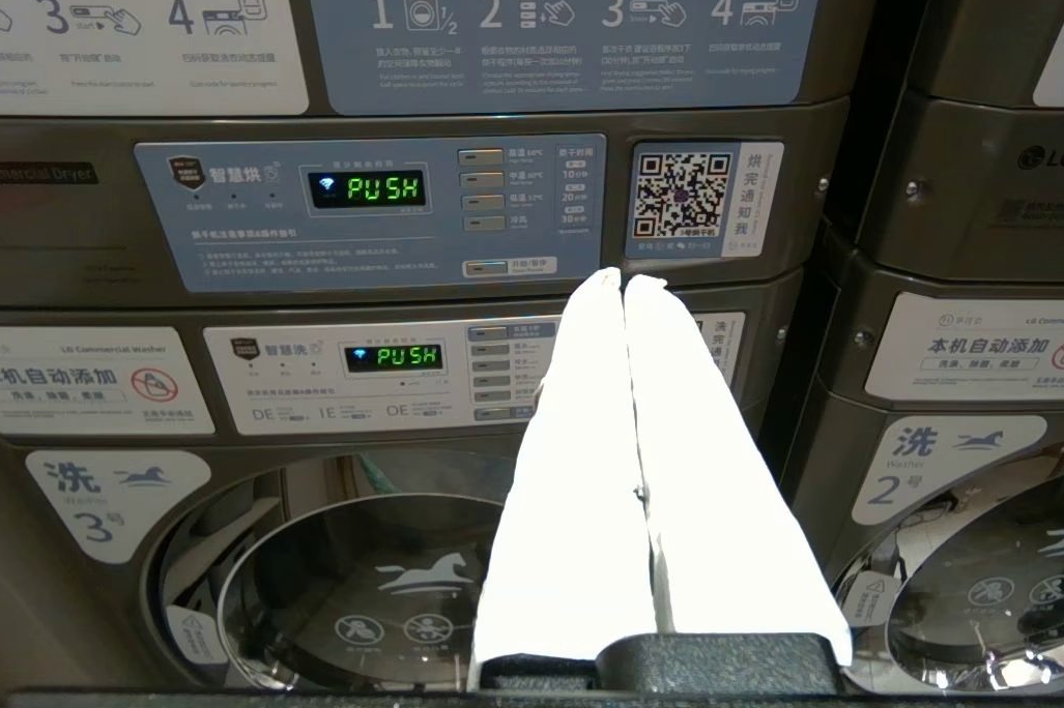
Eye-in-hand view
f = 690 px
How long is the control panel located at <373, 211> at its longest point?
Around 281 mm.

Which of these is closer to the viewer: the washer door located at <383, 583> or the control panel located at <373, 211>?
The control panel.

